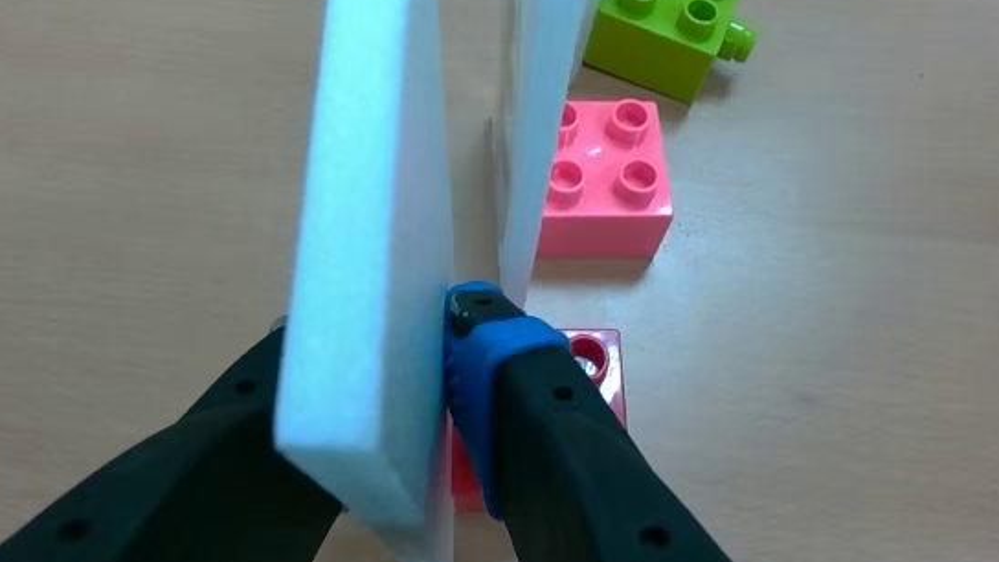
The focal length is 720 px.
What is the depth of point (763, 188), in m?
0.190
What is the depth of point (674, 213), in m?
0.185
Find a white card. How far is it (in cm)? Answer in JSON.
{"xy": [359, 406], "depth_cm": 5.9}
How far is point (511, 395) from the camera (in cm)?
9.5
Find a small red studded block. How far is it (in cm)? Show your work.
Position in the image: (606, 208)
Endpoints: (605, 101), (605, 256)
Apparent size = 256 − 101 = 155 px
True size ≈ 3.6 cm
Depth = focal length × true size ÷ apparent size = 720 × 3.6 ÷ 155 = 16.7 cm
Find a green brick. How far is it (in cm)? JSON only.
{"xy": [663, 21], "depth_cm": 18.1}
